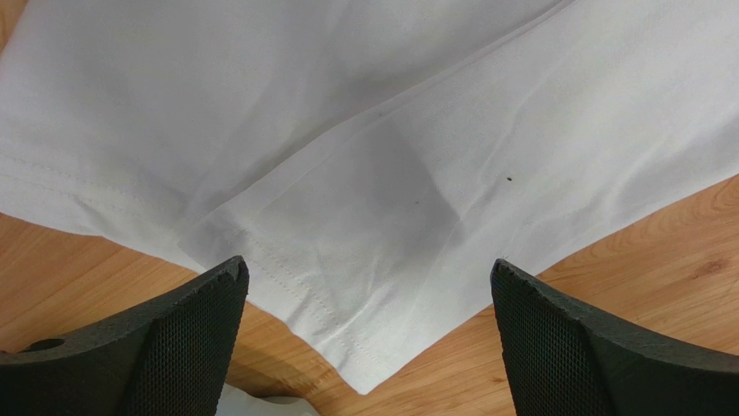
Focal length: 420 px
[request] How far apart, point to point, are the point at (151, 327) and the point at (349, 194)?
(A) 124 millimeters
(B) 61 millimeters
(C) 176 millimeters
(D) 87 millimeters
[reply] (D) 87 millimeters
[request] How far is the point at (104, 153) from where the picture was taken?
(A) 89 millimeters
(B) 139 millimeters
[reply] (B) 139 millimeters
[request] Need the farther of the point at (343, 392) and the point at (371, 17) from the camera.
(A) the point at (371, 17)
(B) the point at (343, 392)
[reply] (B) the point at (343, 392)
[request] Tell me the distance from the viewpoint to the point at (151, 327).
(A) 348 millimeters
(B) 85 millimeters
(C) 42 millimeters
(D) 172 millimeters
[reply] (B) 85 millimeters
[request] Is the point at (338, 96) nearer to the point the photo was taken from than the point at (349, 194)?
(A) Yes
(B) No
[reply] (A) Yes
[request] Roughly how far is the point at (104, 153) from the point at (586, 235) in the actual scene?
(A) 286 millimeters
(B) 634 millimeters
(C) 426 millimeters
(D) 192 millimeters
[reply] (D) 192 millimeters
[request] Give me the range from the camera to the point at (586, 235).
(A) 312 millimeters
(B) 184 millimeters
[reply] (B) 184 millimeters
[request] Checking: how far is the point at (343, 392) from the point at (338, 96)?
(A) 20 millimeters
(B) 191 millimeters
(C) 90 millimeters
(D) 42 millimeters
[reply] (B) 191 millimeters
